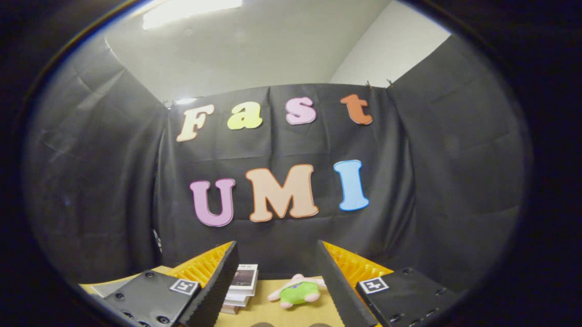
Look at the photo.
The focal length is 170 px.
| depth of pixel 401,126 | 95.5 cm |
| camera-to-small plush toy seen at 297,291 distance | 38.8 cm |
| camera range to pixel 223,153 | 100.8 cm |
